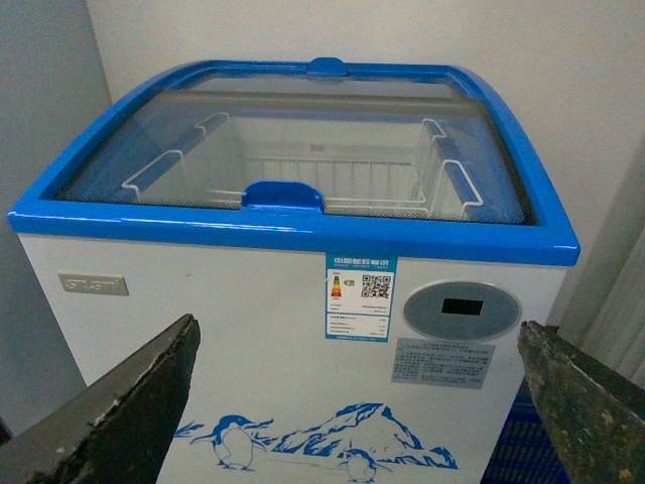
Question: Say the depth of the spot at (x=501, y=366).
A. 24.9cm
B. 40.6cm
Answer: B

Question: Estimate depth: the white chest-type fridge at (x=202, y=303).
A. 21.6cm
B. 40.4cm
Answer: B

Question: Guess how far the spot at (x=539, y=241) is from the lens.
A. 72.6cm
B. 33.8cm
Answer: B

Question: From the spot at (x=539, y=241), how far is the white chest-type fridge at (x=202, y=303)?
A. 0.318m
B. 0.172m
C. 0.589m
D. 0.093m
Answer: A

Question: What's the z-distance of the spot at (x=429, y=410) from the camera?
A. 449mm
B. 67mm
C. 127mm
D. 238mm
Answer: A

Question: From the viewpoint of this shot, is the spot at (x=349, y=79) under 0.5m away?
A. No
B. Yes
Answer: A

